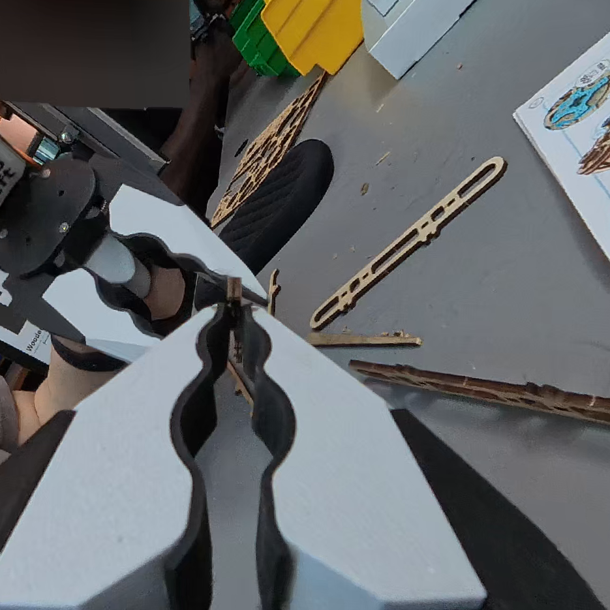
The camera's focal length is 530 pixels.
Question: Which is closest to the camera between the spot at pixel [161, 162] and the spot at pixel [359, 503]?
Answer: the spot at pixel [359, 503]

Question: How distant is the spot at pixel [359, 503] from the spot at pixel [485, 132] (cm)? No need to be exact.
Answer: ~26cm

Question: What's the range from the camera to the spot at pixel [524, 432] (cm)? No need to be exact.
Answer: ~17cm

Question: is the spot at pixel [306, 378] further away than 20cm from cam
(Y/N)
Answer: N

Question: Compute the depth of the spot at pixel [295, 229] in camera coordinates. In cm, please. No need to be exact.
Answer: ~44cm

